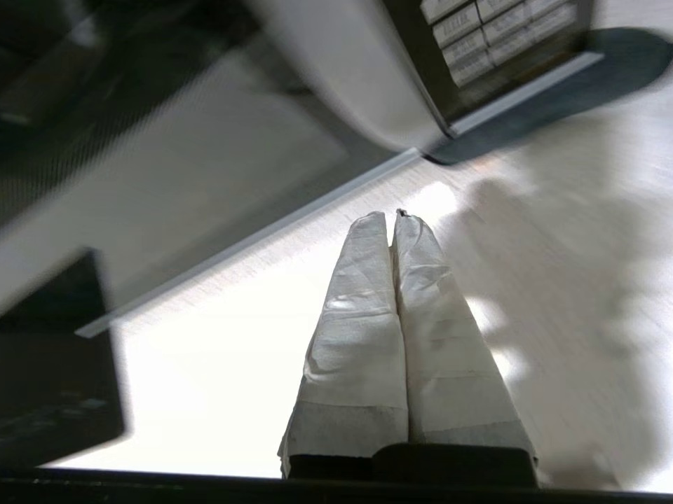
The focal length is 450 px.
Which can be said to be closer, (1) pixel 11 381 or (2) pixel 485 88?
(2) pixel 485 88

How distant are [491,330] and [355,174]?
0.515ft

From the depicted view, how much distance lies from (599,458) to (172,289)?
363 mm

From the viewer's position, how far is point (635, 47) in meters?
0.29

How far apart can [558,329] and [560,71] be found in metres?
0.17

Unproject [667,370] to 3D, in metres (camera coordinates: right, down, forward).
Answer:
(0.195, 0.070, 0.259)

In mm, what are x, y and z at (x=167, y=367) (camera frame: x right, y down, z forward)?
(-154, 105, 410)

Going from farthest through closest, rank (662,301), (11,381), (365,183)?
1. (11,381)
2. (365,183)
3. (662,301)

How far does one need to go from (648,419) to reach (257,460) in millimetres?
274

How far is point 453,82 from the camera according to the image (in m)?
0.27

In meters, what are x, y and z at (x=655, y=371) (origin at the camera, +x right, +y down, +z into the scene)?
(0.189, 0.071, 0.261)

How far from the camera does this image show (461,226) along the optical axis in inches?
12.73

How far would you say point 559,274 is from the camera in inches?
11.55

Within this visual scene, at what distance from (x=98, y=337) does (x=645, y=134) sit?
0.50 metres

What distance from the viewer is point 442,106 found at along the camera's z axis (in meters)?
0.29

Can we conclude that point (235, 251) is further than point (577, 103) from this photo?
Yes

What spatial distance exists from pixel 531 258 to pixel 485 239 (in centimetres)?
3.3

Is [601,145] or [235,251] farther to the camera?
[235,251]

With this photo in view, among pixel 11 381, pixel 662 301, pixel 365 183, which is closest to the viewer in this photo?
pixel 662 301

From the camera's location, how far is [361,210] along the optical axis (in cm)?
35.8

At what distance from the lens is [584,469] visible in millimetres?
269

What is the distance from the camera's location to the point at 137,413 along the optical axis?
0.41 meters

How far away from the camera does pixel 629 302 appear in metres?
0.27
